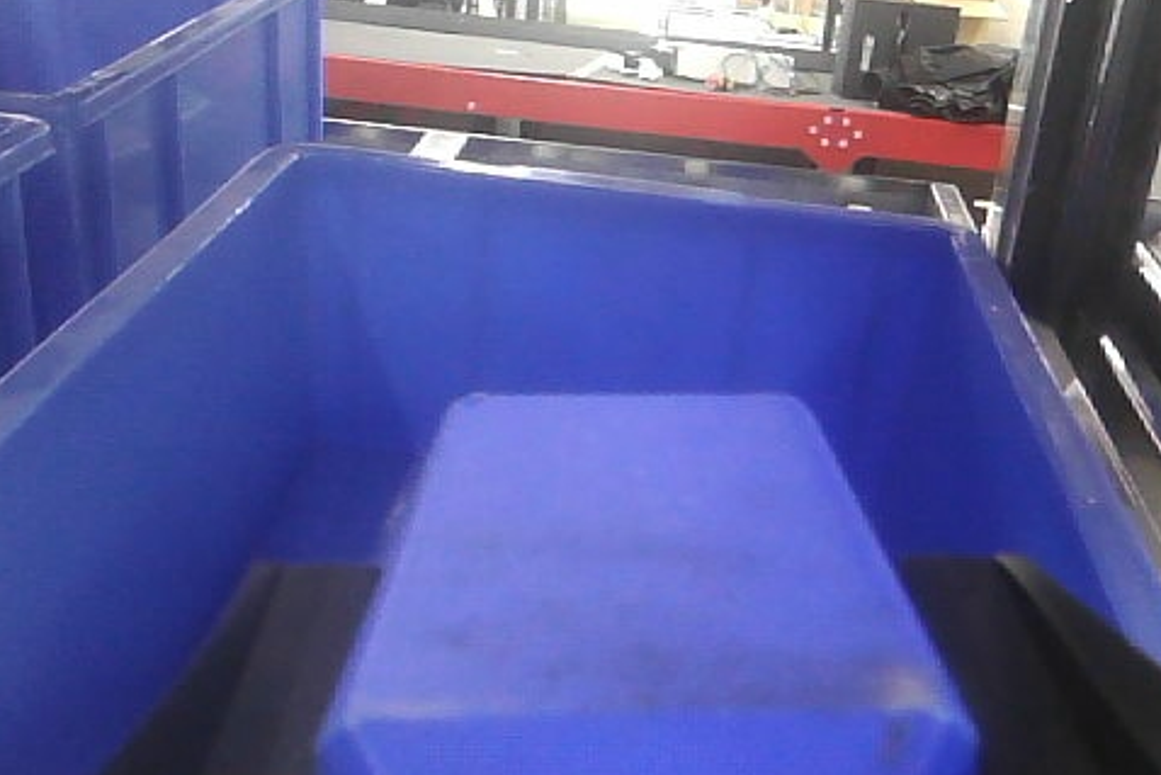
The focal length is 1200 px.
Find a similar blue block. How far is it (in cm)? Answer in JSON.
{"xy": [640, 504], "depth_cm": 9.9}
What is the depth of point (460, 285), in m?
0.628
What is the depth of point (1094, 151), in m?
0.881
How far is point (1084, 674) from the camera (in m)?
0.090
